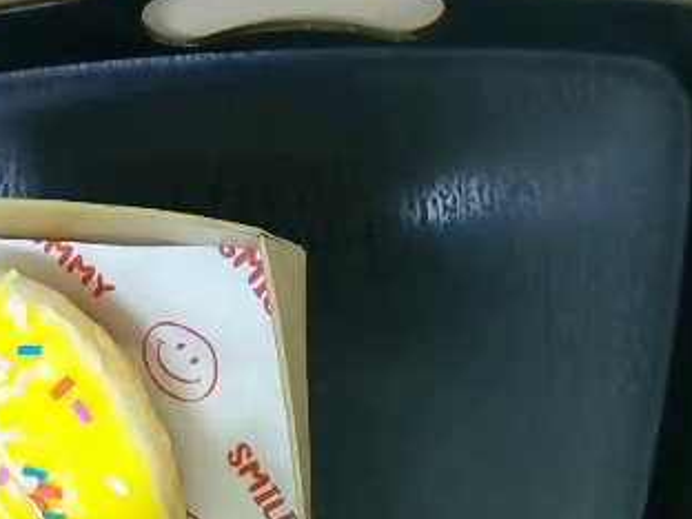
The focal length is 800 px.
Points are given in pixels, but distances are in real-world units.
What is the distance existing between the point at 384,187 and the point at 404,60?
0.129 ft

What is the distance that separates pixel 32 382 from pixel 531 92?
17.1 cm

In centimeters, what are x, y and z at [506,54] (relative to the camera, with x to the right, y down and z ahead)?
(4.9, -6.3, 23.7)

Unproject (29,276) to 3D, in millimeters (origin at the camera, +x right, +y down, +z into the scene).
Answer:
(-62, 2, 150)

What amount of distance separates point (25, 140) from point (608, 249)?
0.623 ft

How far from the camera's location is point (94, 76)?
0.237 metres

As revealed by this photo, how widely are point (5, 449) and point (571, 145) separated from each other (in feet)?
0.609

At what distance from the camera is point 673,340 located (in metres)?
0.262

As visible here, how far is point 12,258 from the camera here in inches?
5.96

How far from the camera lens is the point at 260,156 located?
0.245 m

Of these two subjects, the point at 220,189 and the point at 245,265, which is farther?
the point at 220,189

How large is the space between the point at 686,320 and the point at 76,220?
0.201 m

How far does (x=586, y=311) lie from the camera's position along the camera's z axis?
0.850 feet

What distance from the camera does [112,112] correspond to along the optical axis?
0.789ft

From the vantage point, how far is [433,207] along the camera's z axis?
0.250 metres

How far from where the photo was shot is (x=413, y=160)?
246mm

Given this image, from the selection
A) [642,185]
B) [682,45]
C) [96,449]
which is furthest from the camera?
[642,185]

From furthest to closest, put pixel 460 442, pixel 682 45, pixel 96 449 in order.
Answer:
1. pixel 460 442
2. pixel 682 45
3. pixel 96 449

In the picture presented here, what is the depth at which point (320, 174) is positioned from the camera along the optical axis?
247 mm

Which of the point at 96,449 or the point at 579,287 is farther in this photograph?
the point at 579,287

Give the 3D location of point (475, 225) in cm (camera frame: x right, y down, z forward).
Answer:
(4.1, -1.1, 25.1)

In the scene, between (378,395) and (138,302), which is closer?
(138,302)

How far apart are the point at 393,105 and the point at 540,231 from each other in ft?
0.199
